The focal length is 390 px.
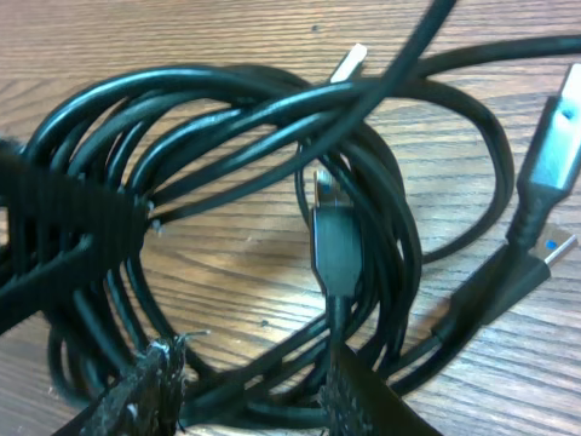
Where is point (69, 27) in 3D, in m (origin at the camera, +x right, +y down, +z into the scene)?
(-0.186, -0.160, 0.313)

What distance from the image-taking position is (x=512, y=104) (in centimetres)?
21.6

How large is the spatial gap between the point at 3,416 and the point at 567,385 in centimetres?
29.9

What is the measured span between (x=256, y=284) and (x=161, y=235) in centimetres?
6.9

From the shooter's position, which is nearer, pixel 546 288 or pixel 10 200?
pixel 10 200

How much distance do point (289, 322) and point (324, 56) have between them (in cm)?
16.5

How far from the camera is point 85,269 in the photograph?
91 millimetres

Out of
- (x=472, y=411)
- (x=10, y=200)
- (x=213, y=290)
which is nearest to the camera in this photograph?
(x=10, y=200)

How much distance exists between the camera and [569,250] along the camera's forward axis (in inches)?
7.41

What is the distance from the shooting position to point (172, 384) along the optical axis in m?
0.076

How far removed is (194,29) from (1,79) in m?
0.179

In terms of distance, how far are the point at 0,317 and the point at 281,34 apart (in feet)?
0.792

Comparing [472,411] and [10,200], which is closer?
[10,200]

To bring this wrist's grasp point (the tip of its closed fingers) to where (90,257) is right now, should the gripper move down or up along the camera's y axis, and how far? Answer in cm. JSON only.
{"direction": "up", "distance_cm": 2.5}

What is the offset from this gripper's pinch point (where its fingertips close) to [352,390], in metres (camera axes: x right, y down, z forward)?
(0.019, -0.003, -0.023)

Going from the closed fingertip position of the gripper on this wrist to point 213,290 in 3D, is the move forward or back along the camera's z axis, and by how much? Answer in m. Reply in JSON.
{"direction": "forward", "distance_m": 0.125}

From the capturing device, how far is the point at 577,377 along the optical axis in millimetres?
176

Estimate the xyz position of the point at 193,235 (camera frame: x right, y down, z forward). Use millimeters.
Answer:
(-59, 10, 232)

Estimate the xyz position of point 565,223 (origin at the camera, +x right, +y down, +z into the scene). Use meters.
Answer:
(0.129, 0.003, 0.194)

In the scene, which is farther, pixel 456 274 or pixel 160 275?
pixel 160 275

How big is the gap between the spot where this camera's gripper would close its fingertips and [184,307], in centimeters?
13.7

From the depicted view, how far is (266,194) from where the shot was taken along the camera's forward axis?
0.755 feet

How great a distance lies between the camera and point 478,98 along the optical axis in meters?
0.221

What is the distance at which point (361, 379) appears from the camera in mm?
73

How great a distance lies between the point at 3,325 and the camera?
0.078 metres

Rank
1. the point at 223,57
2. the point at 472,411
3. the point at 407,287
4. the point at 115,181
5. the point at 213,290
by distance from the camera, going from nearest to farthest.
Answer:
the point at 115,181, the point at 407,287, the point at 472,411, the point at 213,290, the point at 223,57

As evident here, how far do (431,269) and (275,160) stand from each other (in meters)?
0.105
